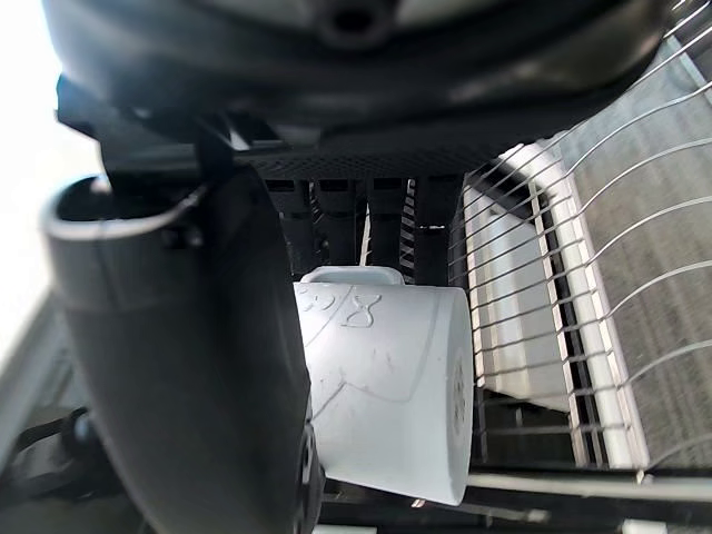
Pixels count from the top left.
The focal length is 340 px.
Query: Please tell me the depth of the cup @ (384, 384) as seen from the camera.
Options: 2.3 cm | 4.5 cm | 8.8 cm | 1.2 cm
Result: 8.8 cm
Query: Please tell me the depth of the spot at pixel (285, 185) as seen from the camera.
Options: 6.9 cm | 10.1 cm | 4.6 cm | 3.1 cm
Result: 10.1 cm
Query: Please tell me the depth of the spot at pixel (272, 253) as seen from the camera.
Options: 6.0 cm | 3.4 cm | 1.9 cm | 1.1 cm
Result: 6.0 cm
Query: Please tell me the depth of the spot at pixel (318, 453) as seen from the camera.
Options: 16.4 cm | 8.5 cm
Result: 8.5 cm
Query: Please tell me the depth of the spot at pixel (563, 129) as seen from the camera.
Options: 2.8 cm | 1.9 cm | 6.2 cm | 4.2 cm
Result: 6.2 cm
